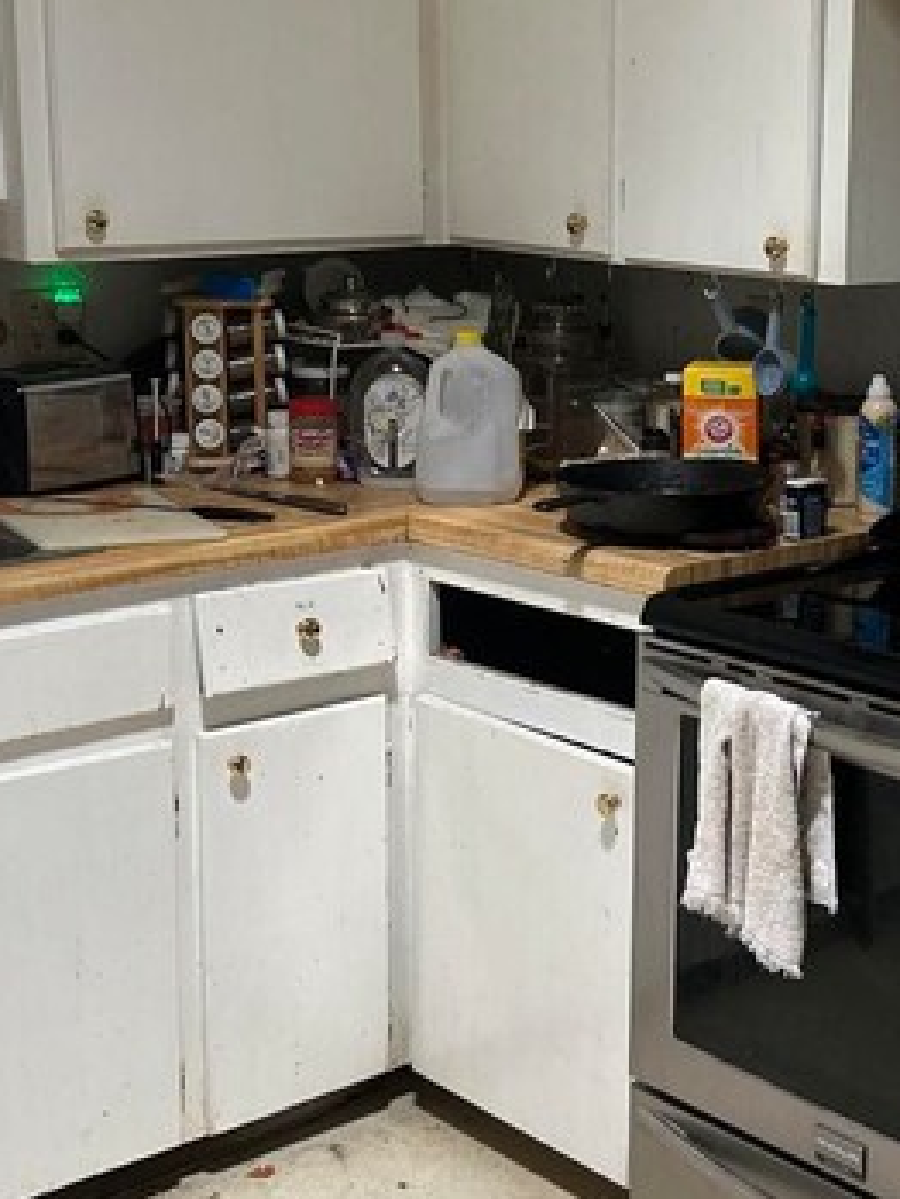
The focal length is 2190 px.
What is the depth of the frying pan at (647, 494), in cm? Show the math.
Edge pixels: (551, 500), (764, 500)
Physical size ≈ 27.3 cm
Size in the image = 764 − 551 = 213 px
Depth = focal length × physical size / size in the image = 2190 × 27.3 / 213 = 280.7 cm
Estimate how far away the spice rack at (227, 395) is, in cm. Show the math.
Edge pixels: (230, 295), (229, 473)
Physical size ≈ 27.2 cm
Size in the image = √((230 − 229)² + (473 − 295)²) = 178 px
Depth = focal length × physical size / size in the image = 2190 × 27.2 / 178 = 334.7 cm
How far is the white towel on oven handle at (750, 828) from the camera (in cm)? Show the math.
Edge pixels: (782, 696), (760, 967)
Physical size ≈ 30.7 cm
Size in the image = √((782 − 760)² + (967 − 696)²) = 272 px
Depth = focal length × physical size / size in the image = 2190 × 30.7 / 272 = 247.2 cm
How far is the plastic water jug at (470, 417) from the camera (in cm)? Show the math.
Edge pixels: (474, 327), (465, 507)
Physical size ≈ 25.6 cm
Size in the image = √((474 − 465)² + (507 − 327)²) = 180 px
Depth = focal length × physical size / size in the image = 2190 × 25.6 / 180 = 311.5 cm
